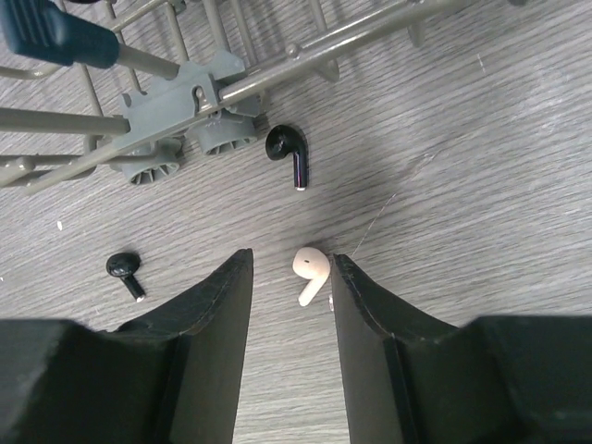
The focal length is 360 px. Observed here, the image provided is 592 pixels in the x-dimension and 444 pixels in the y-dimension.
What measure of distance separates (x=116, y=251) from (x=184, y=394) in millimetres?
189

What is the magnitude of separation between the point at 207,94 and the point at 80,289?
0.194 m

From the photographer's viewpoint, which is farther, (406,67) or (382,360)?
(406,67)

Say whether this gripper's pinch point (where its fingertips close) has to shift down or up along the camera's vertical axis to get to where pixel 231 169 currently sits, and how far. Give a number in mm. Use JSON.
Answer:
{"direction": "up", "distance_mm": 45}

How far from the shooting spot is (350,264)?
13.2cm

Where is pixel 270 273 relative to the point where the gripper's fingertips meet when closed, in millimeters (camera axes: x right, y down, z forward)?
(-12, 10, 44)

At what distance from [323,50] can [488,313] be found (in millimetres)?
133

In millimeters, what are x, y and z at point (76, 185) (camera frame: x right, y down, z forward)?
(-139, -23, 226)

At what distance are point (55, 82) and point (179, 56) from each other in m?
0.095

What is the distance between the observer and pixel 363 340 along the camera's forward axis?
0.260 feet

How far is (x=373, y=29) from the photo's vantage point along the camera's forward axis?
10.2 cm

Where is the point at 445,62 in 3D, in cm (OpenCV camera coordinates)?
(6.1, -6.6, 14.9)

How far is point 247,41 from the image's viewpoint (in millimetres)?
168

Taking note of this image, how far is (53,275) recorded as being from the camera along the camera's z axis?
0.814 ft

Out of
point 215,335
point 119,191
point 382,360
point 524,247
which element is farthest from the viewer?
point 119,191

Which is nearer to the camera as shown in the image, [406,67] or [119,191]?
[406,67]

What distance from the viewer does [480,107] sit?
0.148 metres

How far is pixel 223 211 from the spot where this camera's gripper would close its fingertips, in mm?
64

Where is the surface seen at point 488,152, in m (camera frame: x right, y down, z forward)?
(0.080, -0.029, 0.150)

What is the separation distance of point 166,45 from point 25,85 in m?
0.108

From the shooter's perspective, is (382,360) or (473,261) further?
(473,261)

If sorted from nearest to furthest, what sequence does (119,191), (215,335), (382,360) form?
(382,360)
(215,335)
(119,191)

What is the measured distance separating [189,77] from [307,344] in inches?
5.64

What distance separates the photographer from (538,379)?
0.031 metres

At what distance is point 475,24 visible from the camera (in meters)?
0.143

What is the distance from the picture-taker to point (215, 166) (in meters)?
0.193

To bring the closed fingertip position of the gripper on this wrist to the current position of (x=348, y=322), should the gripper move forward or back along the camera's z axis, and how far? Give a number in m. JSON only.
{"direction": "back", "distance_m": 0.047}
